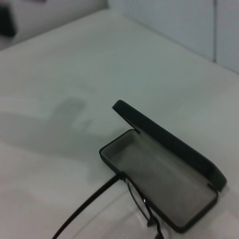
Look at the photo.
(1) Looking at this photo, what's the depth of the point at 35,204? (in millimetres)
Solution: 387
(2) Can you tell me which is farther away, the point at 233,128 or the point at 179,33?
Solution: point at 179,33
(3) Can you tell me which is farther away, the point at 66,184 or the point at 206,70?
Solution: point at 206,70
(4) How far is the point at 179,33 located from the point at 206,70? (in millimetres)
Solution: 99
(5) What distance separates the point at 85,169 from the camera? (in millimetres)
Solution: 416
